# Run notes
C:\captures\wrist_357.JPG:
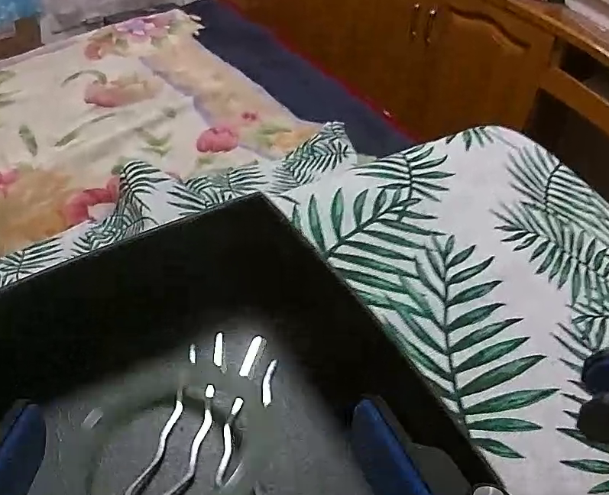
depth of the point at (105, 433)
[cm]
15.1
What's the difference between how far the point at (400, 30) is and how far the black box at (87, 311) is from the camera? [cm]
119.1
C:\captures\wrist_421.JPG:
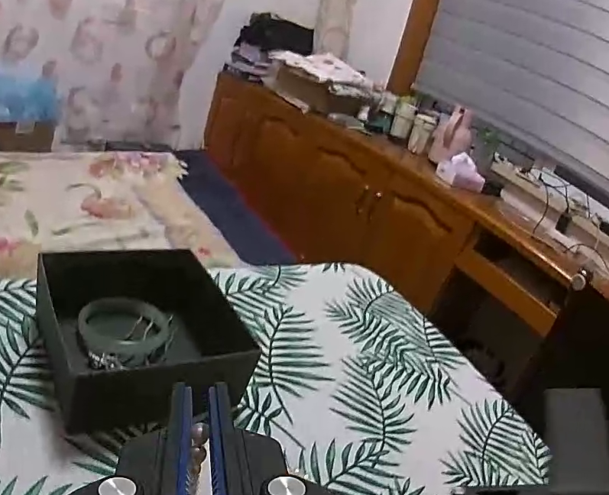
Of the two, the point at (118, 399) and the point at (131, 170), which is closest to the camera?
point at (118, 399)
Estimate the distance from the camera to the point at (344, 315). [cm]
49.6
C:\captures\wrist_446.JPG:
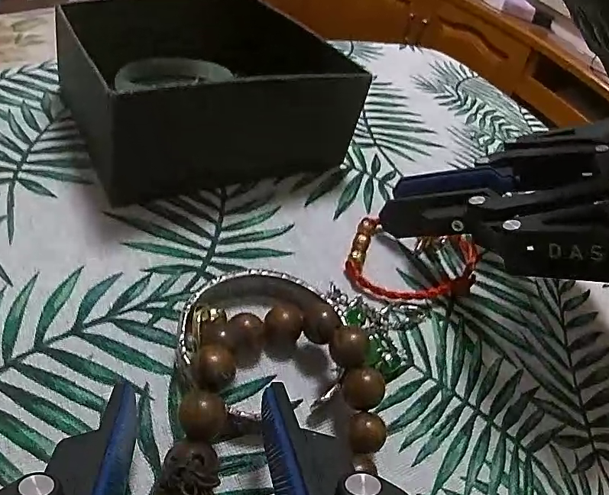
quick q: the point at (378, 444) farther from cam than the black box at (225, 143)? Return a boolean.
False
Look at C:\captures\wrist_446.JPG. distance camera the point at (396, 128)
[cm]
31.2
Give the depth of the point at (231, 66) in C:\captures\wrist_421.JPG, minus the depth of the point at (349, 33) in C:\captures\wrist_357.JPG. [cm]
79.2
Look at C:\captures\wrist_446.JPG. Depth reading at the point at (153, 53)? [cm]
27.2
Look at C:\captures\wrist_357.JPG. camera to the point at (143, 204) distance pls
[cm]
54.8
